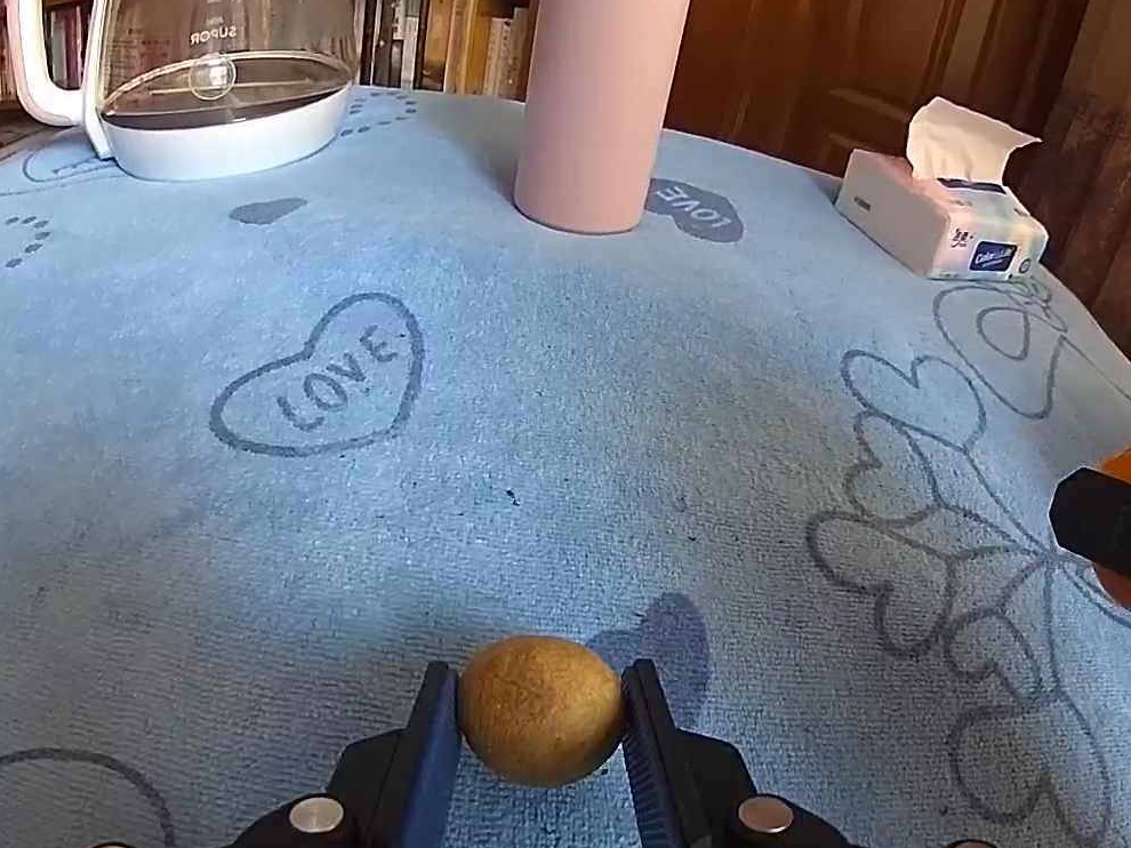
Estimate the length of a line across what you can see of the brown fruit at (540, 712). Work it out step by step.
Actual size: about 2.5 cm
Opposite edges: (540, 637), (540, 788)
Size in pixels = 788 - 637 = 151 px
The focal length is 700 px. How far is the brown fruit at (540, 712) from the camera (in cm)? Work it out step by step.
Depth = focal length * actual size / size in pixels = 700 * 2.5 / 151 = 11.6 cm
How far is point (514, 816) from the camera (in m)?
0.12
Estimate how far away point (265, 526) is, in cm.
16.3
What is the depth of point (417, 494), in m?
0.18
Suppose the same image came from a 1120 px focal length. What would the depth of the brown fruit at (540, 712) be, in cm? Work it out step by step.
Depth = focal length * actual size / size in pixels = 1120 * 2.5 / 151 = 18.5 cm
